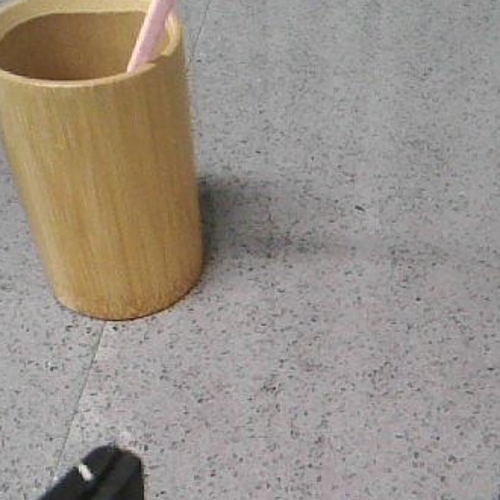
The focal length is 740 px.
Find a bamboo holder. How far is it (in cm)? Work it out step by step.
Location: (94, 134)
Endpoints: (13, 179), (189, 122)
Size in pixels = √((189 - 13)² + (179 - 122)²) = 185 px
Physical size ≈ 7.8 cm
Depth = focal length × physical size / size in pixels = 740 × 7.8 / 185 = 31.2 cm
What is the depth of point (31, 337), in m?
0.361
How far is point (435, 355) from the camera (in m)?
0.358
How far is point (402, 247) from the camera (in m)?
0.409
